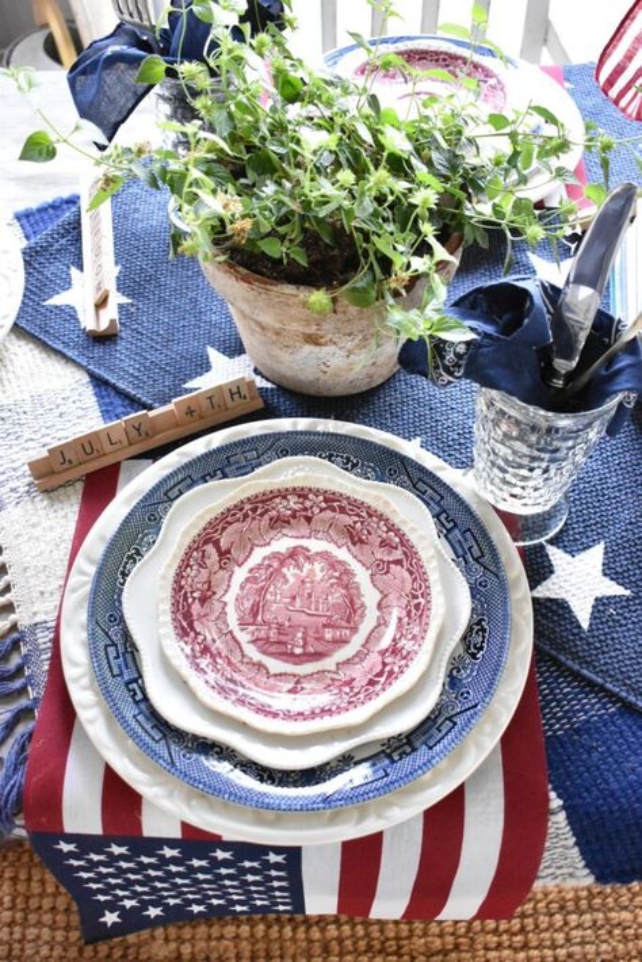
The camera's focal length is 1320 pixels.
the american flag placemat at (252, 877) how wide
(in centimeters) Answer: approx. 34.1 centimeters
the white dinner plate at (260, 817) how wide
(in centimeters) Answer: approx. 28.7 centimeters
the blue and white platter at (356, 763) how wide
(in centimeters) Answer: approx. 27.0 centimeters
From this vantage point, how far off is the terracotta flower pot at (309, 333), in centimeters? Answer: approx. 92.7 centimeters
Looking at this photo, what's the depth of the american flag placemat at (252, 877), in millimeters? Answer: approx. 900 millimeters
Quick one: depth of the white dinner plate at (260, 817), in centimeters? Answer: approx. 80.9 centimeters
